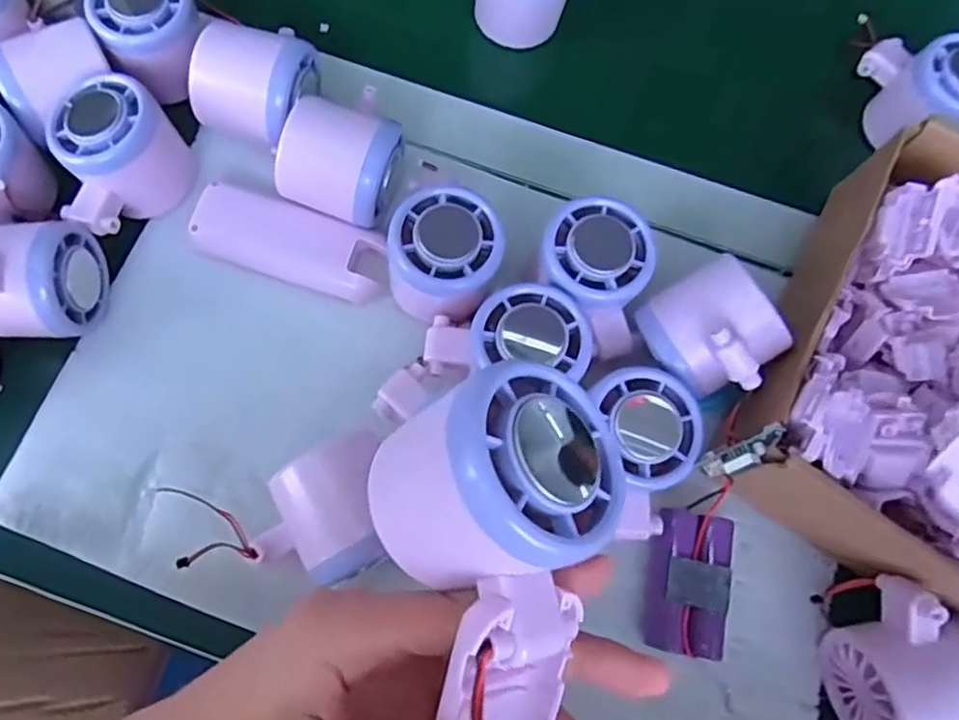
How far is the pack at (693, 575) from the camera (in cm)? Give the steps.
Opposite edges: (694, 512), (678, 654)
Actual span ≈ 6.9 cm
Span in pixels = √((694 - 678)² + (654 - 512)²) = 143 px
Focal length ≈ 680 px
Depth = focal length × actual span / span in pixels = 680 × 6.9 / 143 = 32.8 cm
